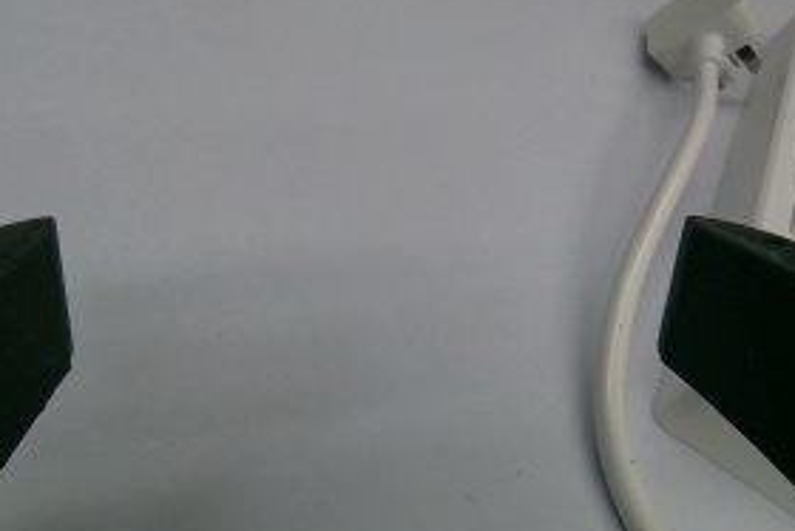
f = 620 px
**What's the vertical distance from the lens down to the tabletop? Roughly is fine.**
approx. 139 mm

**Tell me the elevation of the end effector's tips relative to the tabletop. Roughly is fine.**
approx. 50 mm

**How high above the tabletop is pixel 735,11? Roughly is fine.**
approx. 34 mm

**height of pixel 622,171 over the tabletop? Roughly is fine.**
approx. 0 mm

